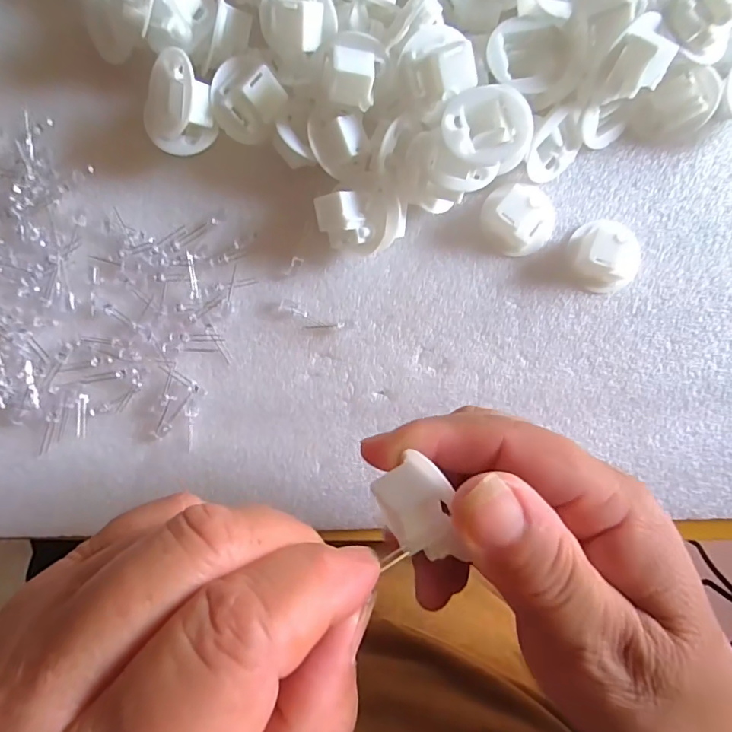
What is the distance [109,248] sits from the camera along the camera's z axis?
223 millimetres

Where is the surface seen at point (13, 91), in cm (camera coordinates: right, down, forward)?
(-16.5, -12.8, 22.5)

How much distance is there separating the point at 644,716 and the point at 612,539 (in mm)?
44

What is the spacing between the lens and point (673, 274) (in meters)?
0.224

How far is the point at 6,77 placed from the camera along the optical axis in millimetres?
226

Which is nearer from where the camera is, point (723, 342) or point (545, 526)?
point (545, 526)

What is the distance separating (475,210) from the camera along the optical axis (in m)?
0.224

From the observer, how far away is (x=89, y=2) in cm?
21.7

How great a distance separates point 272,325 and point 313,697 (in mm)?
156

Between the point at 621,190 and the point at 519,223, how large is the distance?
5.7cm

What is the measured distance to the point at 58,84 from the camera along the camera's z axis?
0.225 metres

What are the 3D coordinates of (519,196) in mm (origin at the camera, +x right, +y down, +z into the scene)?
(67, -74, 210)

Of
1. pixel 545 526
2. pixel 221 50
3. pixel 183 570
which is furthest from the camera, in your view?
pixel 221 50

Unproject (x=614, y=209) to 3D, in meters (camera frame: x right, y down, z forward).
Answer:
(0.116, -0.073, 0.225)

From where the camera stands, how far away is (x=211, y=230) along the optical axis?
0.223 m

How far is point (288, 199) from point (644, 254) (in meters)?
0.168

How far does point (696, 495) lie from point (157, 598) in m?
0.237

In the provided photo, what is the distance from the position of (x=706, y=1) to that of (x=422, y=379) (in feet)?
0.597

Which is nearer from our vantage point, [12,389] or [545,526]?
[545,526]

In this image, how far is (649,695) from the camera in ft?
0.390

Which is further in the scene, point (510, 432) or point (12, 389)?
point (12, 389)

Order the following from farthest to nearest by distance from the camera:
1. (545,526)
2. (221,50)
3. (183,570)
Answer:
(221,50) → (545,526) → (183,570)

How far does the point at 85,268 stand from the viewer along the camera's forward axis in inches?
8.81
